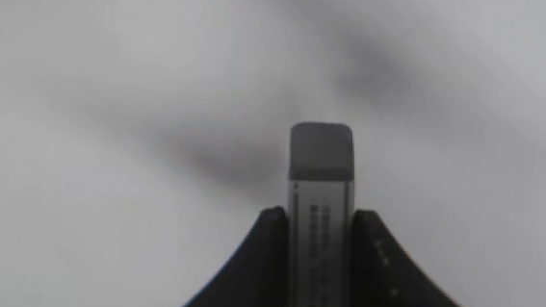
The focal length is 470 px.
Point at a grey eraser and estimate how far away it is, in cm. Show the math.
Location: (322, 145)
Endpoints: (290, 151), (353, 152)
Apparent size = sqrt((353 - 290)^2 + (152 - 151)^2) = 63 px
Real size: about 1.5 cm
Depth = focal length * real size / apparent size = 470 * 1.5 / 63 = 11.2 cm
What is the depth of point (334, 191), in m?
0.108
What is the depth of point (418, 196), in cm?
19.6
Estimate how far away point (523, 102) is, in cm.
19.2
